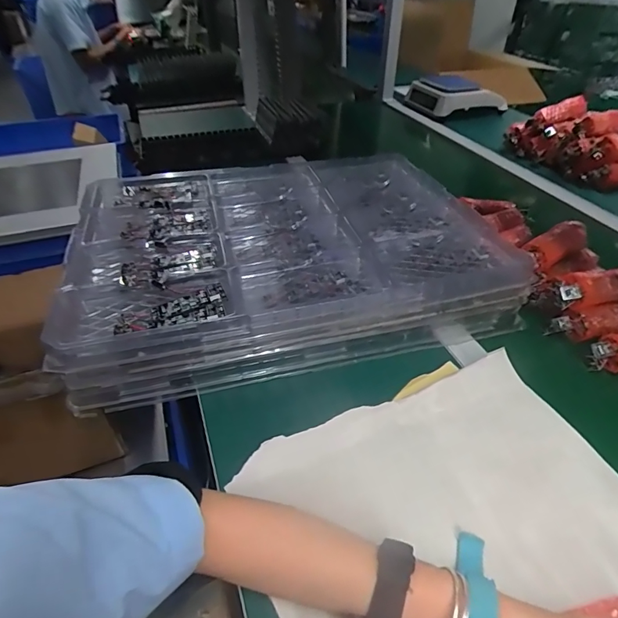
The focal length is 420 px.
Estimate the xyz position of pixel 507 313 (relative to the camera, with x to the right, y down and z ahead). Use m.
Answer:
(0.251, 0.006, 0.528)

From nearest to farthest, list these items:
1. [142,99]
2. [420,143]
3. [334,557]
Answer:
[334,557], [420,143], [142,99]

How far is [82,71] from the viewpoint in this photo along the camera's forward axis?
205.6 centimetres

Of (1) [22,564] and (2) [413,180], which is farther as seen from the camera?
(2) [413,180]

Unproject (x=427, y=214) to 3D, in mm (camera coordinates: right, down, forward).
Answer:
(179, -143, 633)

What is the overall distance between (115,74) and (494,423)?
88.02 inches

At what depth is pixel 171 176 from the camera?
0.71m

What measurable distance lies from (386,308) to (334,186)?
30.4 cm

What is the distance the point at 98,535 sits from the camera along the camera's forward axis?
0.24 meters

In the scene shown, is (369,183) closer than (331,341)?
No

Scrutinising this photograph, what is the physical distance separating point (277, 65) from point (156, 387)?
115.5 centimetres

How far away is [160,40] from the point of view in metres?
1.90

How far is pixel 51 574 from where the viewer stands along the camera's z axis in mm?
217

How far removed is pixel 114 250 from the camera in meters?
0.55

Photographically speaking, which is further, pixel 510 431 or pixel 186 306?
pixel 186 306

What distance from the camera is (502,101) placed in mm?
1193

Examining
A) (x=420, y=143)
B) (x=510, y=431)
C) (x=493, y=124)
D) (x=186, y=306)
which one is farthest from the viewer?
(x=420, y=143)

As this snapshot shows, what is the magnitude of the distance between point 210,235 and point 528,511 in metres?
0.47

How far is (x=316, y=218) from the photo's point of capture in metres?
0.61

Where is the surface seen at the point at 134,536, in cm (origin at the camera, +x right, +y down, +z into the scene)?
(-10.6, 13.8, 25.4)

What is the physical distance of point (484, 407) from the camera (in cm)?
43.5

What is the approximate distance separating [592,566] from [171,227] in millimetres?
580

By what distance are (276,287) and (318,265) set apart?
0.201ft
